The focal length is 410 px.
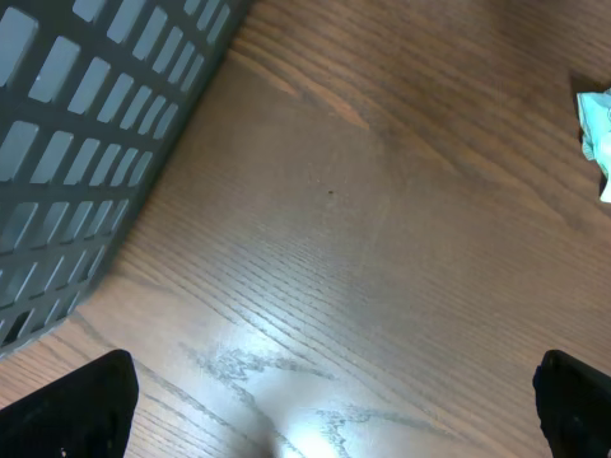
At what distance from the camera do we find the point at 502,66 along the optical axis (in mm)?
299

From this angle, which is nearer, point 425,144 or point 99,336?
point 425,144

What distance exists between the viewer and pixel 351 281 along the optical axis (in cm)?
31.9

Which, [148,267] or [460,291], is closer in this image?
[460,291]

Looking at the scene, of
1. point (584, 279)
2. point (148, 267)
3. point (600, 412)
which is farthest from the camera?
point (148, 267)

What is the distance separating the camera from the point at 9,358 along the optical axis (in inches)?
14.01

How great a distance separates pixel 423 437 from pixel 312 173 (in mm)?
222

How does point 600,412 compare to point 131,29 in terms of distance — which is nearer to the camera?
point 600,412

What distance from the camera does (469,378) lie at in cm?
30.9

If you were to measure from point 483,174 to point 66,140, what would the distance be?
266mm

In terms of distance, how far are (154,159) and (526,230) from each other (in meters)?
0.28

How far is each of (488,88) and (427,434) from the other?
269 millimetres

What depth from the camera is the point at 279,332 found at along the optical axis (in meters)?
0.33

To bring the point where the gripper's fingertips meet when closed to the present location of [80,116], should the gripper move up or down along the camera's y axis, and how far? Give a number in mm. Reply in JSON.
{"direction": "up", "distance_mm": 85}

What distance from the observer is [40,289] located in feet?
0.80

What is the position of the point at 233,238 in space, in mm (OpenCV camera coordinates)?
(-56, 7, 330)

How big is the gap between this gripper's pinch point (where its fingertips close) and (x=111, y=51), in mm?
172

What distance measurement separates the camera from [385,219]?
31.4cm

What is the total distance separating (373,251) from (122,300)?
0.677 feet

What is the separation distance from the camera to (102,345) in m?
0.35

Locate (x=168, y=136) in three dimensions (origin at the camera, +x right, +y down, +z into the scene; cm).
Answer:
(-9.7, -6.6, 30.1)

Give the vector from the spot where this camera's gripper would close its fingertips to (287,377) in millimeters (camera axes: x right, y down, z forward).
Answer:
(-19, 83, 233)

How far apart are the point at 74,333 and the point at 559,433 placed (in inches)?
14.30

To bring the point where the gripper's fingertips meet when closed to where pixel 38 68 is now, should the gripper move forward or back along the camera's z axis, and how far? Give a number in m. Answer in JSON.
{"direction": "forward", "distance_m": 0.062}

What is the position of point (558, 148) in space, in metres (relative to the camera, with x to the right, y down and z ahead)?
(0.188, -0.060, 0.295)

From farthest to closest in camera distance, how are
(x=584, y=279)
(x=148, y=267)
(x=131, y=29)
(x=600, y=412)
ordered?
(x=148, y=267) > (x=584, y=279) > (x=131, y=29) > (x=600, y=412)

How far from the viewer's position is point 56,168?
0.20 m
